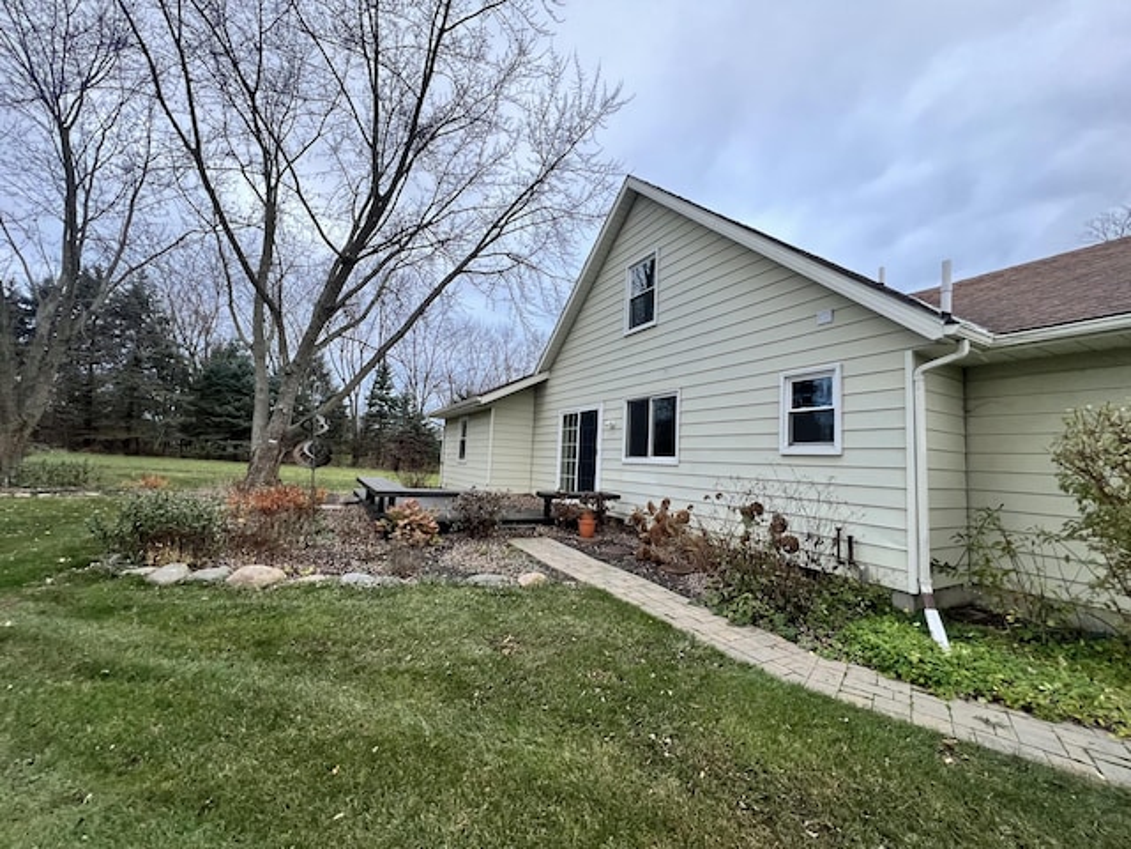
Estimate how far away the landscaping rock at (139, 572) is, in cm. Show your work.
Edge pixels: (119, 572), (153, 571)
Physical span ≈ 34.5 cm
Span in pixels = √((153 - 119)² + (572 - 571)²) = 34 px
Focal length ≈ 510 px
Distance = focal length × physical span / span in pixels = 510 × 34.5 / 34 = 517.5 cm
